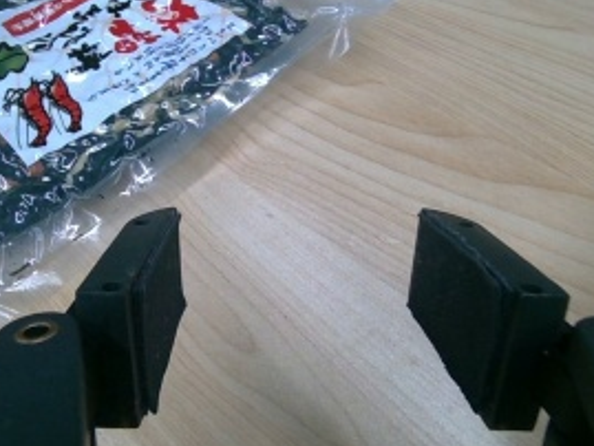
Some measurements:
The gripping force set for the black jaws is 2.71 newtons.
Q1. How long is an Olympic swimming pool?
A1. An Olympic swimming pool is 50 metres long.

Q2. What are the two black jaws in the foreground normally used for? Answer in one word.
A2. Gripping

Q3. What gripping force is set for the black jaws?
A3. The gripping force set for the black jaws is 2.71 newtons.

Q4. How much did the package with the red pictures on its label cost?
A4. I can't tell from the photo how much the package cost.

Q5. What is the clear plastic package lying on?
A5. The clear plastic package is lying on a light surface with a wood-grain pattern.

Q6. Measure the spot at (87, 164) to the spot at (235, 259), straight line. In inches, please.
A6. 2.7 inches.

